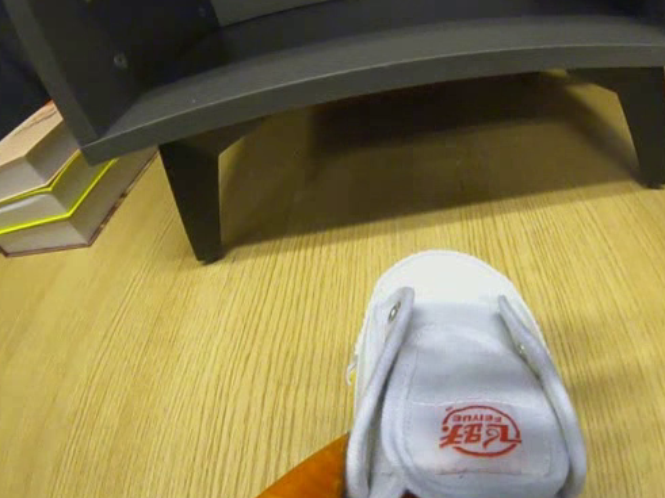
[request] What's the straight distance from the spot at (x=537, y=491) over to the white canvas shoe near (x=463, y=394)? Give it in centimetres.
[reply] 4.1 centimetres
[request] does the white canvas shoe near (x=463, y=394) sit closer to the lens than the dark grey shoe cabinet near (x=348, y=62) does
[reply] Yes
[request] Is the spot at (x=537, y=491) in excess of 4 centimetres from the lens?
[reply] Yes
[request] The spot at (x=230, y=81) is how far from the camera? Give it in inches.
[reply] 8.1 inches
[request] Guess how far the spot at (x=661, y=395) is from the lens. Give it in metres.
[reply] 0.141 metres
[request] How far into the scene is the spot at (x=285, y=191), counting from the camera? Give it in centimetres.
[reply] 33.7 centimetres
